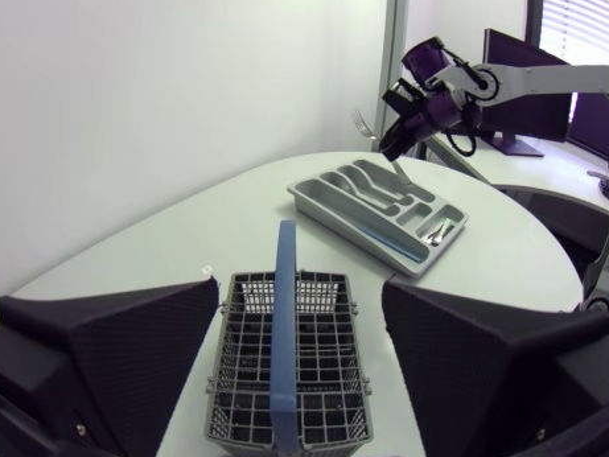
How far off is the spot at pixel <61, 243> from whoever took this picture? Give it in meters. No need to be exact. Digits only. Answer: 0.52
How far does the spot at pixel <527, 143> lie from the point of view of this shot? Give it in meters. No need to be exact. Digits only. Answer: 1.34
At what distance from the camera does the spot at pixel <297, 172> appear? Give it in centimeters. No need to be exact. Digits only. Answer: 88
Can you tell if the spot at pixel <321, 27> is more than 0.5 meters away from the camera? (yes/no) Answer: Yes
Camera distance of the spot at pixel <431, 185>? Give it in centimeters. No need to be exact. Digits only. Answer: 84
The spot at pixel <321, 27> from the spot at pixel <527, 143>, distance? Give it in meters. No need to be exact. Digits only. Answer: 1.35
